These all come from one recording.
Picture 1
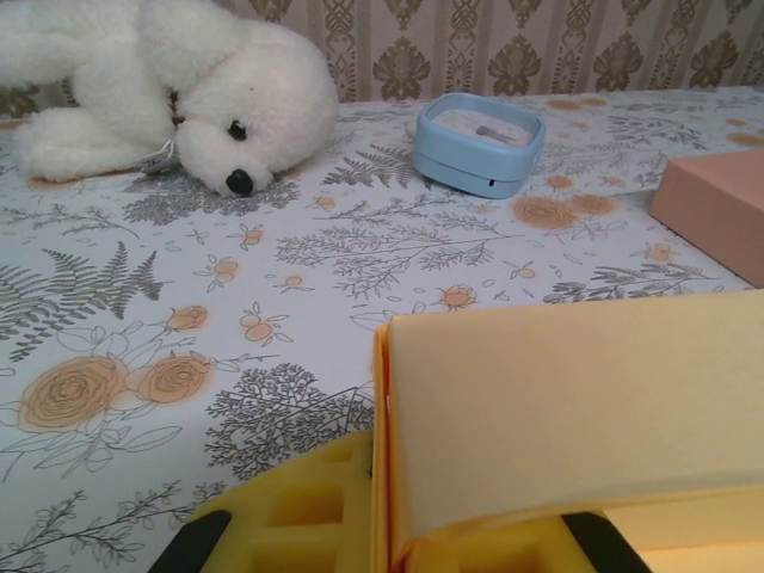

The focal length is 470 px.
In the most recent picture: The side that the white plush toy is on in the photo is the left.
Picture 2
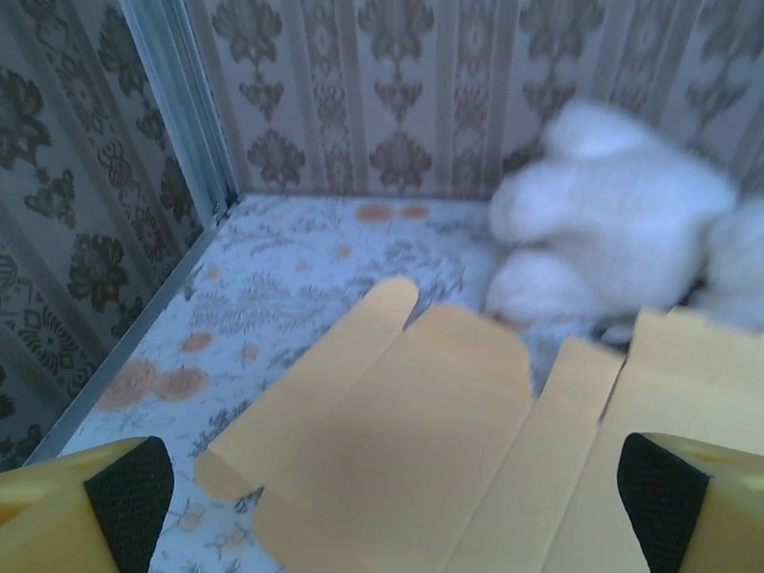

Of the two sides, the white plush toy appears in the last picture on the right.
